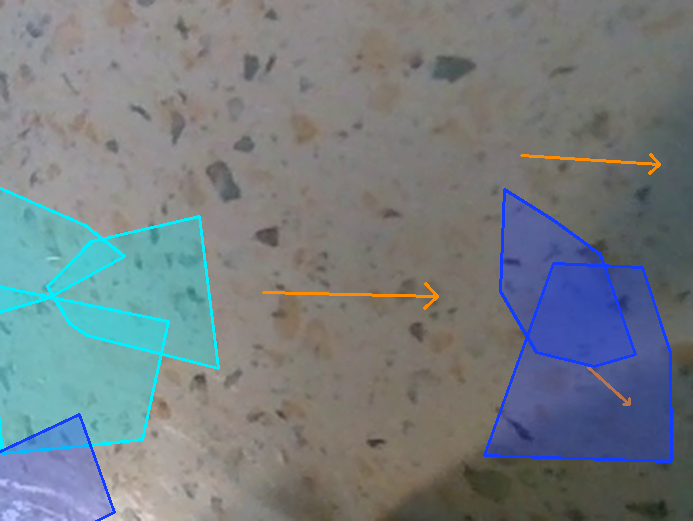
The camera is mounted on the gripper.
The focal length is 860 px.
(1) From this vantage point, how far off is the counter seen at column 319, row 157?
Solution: 84 mm
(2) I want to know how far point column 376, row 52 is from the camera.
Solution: 78 mm
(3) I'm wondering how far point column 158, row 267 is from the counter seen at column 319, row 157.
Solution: 27 mm
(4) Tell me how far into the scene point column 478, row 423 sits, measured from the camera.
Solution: 83 mm
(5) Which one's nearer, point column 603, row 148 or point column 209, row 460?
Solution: point column 603, row 148
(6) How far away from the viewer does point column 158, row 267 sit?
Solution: 99 mm
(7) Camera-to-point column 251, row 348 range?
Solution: 95 mm
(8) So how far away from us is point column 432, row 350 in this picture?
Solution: 83 mm
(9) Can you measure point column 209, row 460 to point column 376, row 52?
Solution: 54 mm
